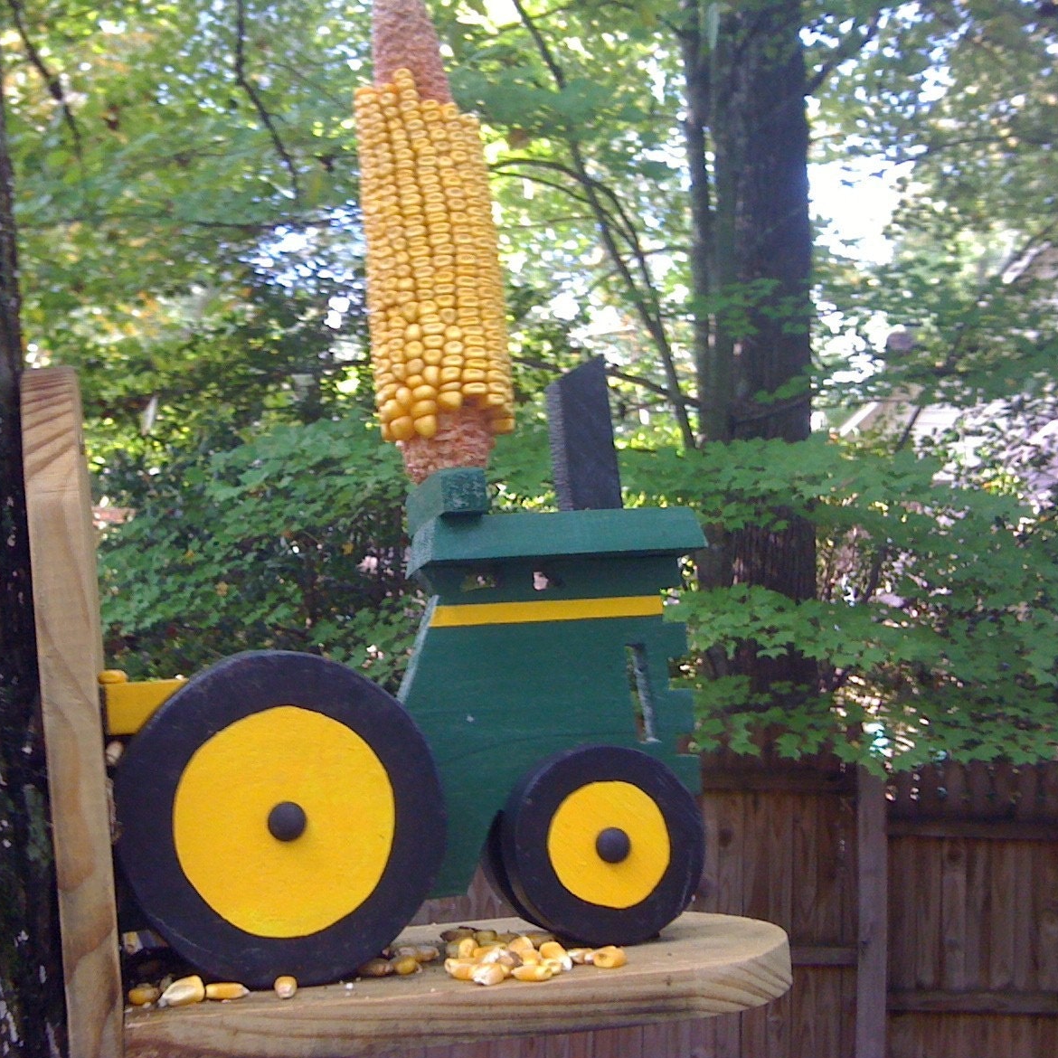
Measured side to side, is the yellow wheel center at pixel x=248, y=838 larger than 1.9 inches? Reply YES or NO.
YES

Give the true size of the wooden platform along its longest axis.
The estimate for the length of the wooden platform is 9.0 inches.

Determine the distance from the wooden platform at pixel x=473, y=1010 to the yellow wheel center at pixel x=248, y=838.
Taking depth into account, the wooden platform at pixel x=473, y=1010 and the yellow wheel center at pixel x=248, y=838 are 3.8 inches apart.

